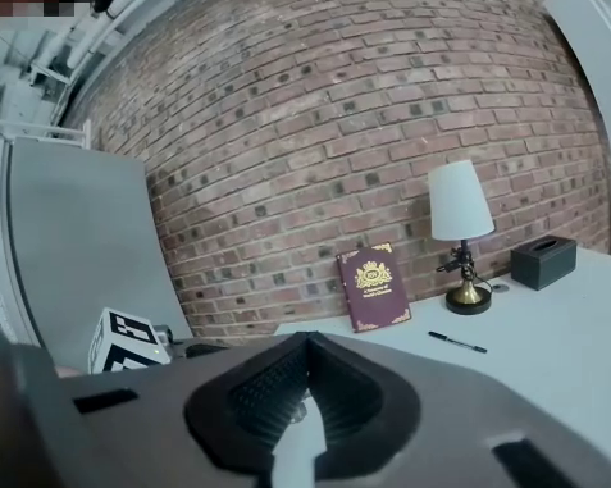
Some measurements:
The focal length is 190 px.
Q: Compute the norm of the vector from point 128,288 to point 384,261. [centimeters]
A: about 78.1 centimeters
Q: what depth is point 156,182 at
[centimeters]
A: about 67.9 centimeters
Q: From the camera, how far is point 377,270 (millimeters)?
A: about 506 millimeters
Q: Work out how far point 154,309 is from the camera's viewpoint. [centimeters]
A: about 55.2 centimeters
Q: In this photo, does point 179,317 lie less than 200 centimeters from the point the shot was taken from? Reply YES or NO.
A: YES
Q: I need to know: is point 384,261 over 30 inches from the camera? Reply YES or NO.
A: NO
